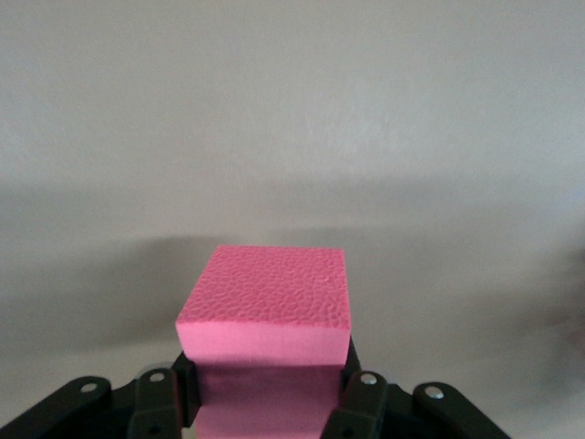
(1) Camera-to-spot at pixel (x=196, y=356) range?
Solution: 130 millimetres
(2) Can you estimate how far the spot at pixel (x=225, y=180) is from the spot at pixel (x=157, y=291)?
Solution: 95 millimetres
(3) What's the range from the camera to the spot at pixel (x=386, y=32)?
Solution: 280 millimetres
